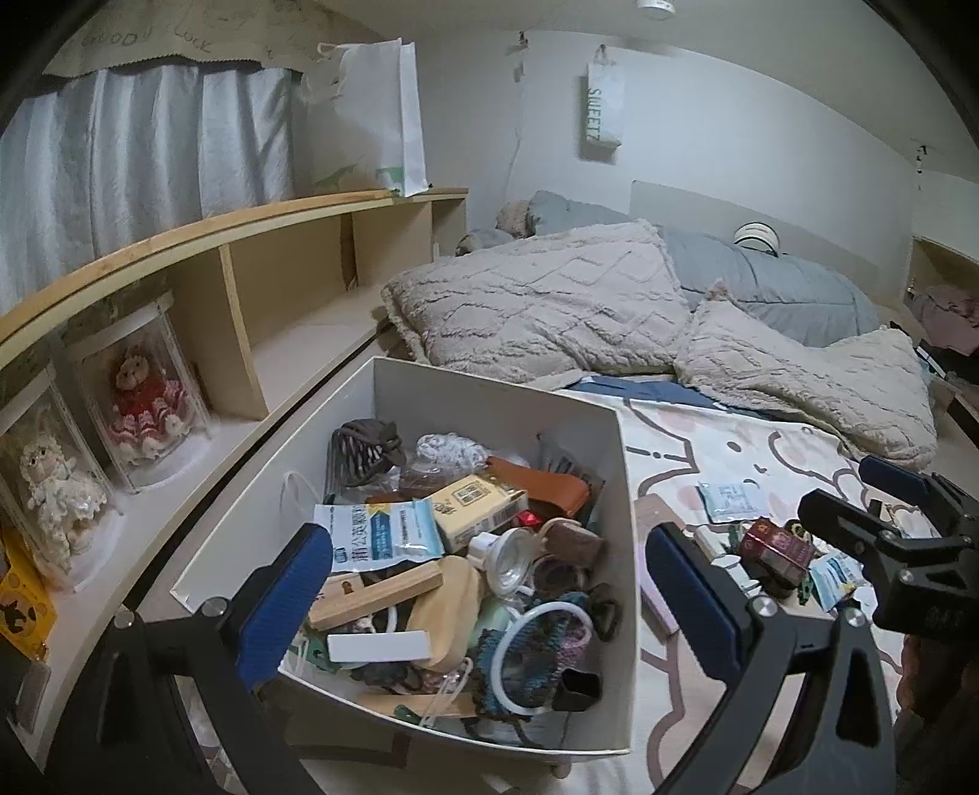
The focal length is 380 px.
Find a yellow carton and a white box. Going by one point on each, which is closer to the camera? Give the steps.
Yellow carton: at (477, 503), depth ≈ 29.0 cm
White box: at (423, 399), depth ≈ 39.8 cm
Comparison: 29.0 < 39.8
Closer to the camera: yellow carton
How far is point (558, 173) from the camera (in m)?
1.042
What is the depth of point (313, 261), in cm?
83.7
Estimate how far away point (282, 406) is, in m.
0.499
